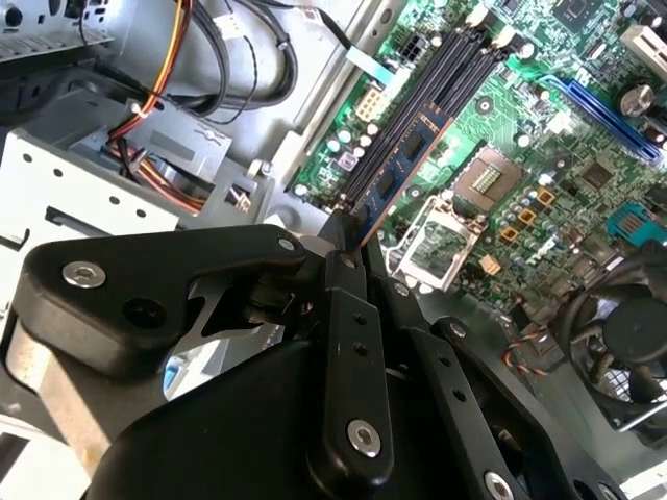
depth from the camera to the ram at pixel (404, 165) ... 5.3 in
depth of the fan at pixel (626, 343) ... 10.0 in
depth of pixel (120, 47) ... 10.4 in
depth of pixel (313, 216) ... 13.0 in
